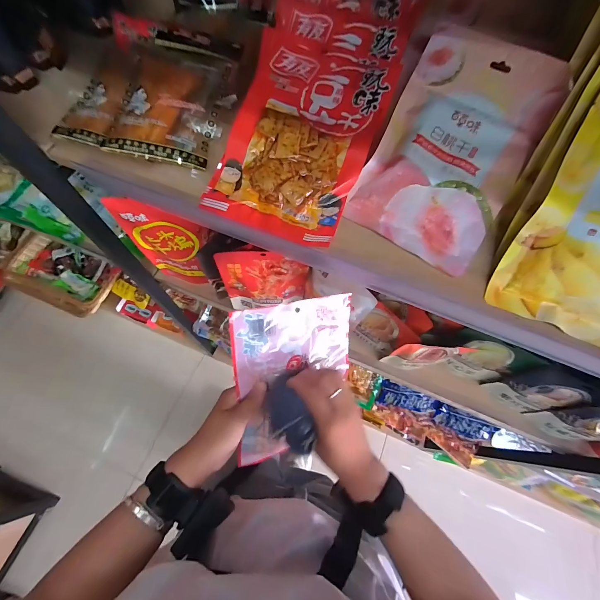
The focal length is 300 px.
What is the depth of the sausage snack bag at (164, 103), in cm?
38.4
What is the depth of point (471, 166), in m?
0.323
